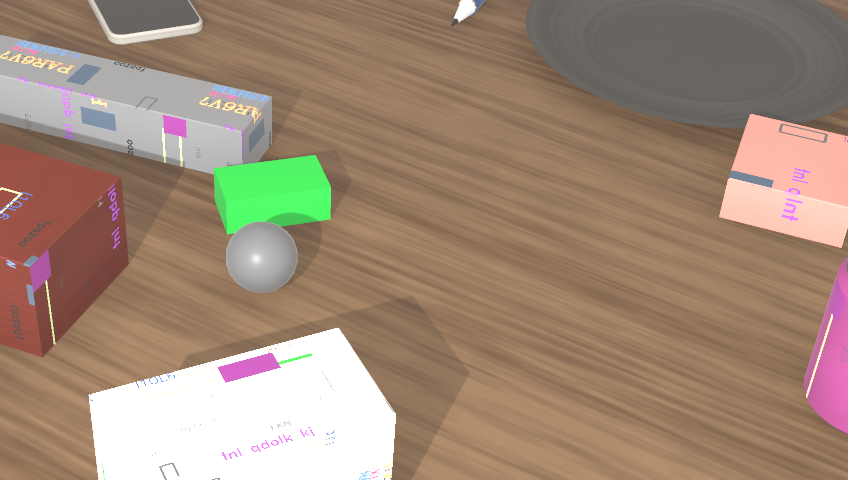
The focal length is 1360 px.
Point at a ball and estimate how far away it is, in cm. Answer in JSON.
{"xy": [261, 257], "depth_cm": 73.6}
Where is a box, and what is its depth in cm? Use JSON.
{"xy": [131, 107], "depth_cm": 84.0}
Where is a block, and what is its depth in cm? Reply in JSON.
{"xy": [272, 193], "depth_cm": 79.8}
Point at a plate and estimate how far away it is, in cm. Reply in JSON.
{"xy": [699, 56], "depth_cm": 100.6}
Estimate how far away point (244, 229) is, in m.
0.746
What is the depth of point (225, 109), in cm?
84.3
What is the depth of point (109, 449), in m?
0.570
